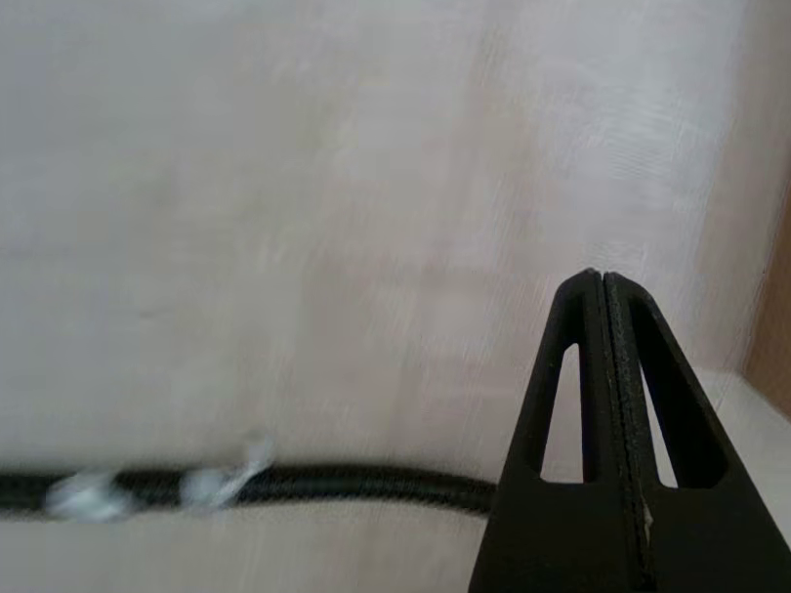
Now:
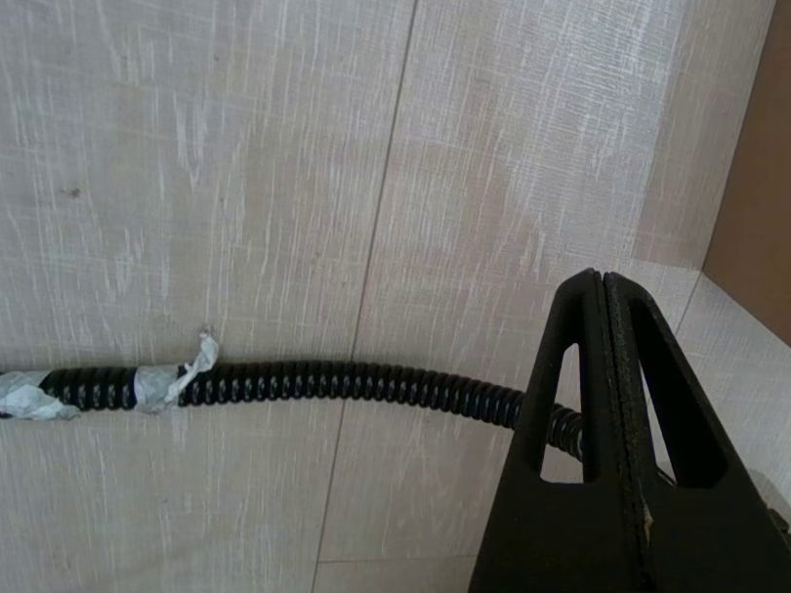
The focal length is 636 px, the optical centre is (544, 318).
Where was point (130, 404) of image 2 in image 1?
[182, 508]
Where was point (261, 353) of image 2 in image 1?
[305, 457]
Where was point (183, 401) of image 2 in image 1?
[230, 504]
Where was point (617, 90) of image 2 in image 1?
[644, 221]
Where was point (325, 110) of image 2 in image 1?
[380, 241]
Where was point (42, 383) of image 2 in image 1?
[102, 487]
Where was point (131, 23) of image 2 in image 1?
[217, 170]
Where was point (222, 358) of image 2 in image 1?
[271, 461]
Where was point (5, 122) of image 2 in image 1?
[99, 254]
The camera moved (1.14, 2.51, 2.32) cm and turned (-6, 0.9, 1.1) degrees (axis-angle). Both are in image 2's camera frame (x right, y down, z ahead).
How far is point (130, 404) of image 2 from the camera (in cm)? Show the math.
Match in image 1: (182, 508)
Lens distortion: small
With the camera's turn undone = (182, 508) rotated by (6, -0.9, -1.1) degrees = (181, 446)
Disparity in x = 181 - 130 = 51 px
Pixels from centre = 181 - 544 = -363 px
Depth = (focal length * move right - pixels from centre * move ahead) / disparity = (636 * 1.14 - (-363) * 2.32) / 51 = (725.04 - (-842.16)) / 51 = 1567.2 / 51 = 30.7 cm
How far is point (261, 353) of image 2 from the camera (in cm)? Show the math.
Match in image 1: (305, 457)
Lens distortion: small
With the camera's turn undone = (305, 457) rotated by (6, -0.9, -1.1) degrees = (300, 394)
Disparity in y = 394 - 353 = 41 px
Pixels from centre = 394 - 318 = 76 px
Depth = (focal length * move down - pixels from centre * move ahead) / disparity = (636 * 2.51 - 76 * 2.32) / 41 = (1596.36 - 176.32) / 41 = 1420.04 / 41 = 34.6 cm
